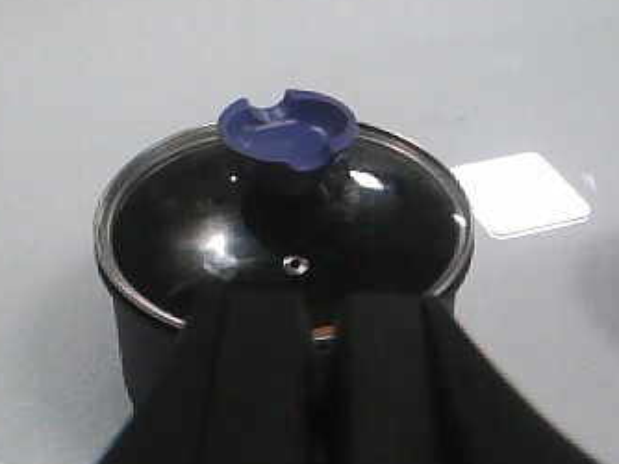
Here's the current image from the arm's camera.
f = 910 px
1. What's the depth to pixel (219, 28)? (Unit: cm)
About 78 cm.
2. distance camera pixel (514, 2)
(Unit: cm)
83 cm.
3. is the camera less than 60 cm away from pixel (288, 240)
yes
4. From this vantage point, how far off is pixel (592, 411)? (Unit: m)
Its depth is about 0.44 m.
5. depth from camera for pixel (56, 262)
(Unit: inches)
Depth: 21 in.
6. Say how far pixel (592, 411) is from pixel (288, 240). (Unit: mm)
I get 173 mm.
